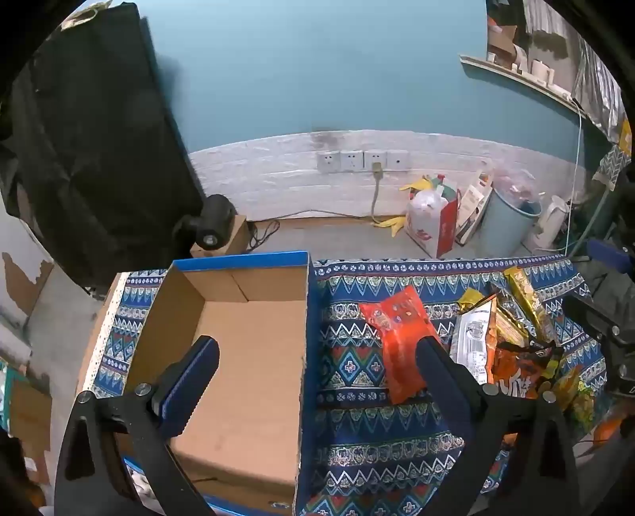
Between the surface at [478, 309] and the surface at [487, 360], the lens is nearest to the surface at [487, 360].
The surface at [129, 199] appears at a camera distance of 21.3 in.
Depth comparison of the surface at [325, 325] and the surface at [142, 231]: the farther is the surface at [142, 231].
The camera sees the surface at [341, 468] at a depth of 8.4 in.
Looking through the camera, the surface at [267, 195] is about 37.9 in away.
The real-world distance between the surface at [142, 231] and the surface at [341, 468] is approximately 30.9 in.
